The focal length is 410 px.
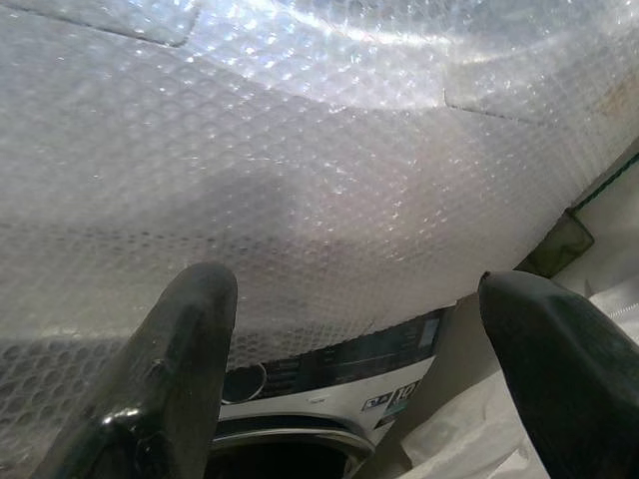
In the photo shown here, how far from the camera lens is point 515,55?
23.2 cm

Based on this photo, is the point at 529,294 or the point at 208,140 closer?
the point at 529,294

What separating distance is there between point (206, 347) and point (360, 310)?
0.893 ft

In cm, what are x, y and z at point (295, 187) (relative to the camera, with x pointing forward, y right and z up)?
(22.7, -1.4, 3.2)

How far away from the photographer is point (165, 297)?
7.8cm

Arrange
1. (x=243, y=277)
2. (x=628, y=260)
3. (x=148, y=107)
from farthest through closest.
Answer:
(x=628, y=260) → (x=243, y=277) → (x=148, y=107)

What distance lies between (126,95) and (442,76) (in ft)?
0.54

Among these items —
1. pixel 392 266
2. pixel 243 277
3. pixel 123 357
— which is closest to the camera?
pixel 123 357

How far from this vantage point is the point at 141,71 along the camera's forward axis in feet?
0.55

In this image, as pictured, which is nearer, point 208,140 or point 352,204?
point 208,140

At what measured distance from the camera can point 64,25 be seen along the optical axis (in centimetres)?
15.0

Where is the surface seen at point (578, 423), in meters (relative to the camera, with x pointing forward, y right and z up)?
(0.066, 0.043, -0.030)

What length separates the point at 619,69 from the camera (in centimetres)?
27.0

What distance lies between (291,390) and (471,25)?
35.7 centimetres

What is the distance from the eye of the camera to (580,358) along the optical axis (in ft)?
0.21

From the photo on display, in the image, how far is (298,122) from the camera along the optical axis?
0.20 meters

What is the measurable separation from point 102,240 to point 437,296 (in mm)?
286

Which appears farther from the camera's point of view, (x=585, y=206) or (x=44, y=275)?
(x=585, y=206)

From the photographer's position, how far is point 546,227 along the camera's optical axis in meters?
0.38

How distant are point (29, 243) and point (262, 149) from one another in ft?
0.41

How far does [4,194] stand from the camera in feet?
0.59

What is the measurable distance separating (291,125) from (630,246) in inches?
16.26

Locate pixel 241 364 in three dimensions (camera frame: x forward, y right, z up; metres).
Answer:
(0.341, -0.067, -0.102)
